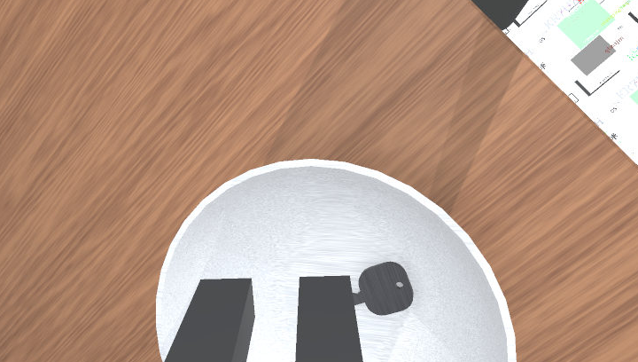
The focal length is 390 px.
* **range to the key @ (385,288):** 20.8cm
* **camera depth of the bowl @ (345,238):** 21.6cm
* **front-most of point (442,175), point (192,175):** Point (442,175)
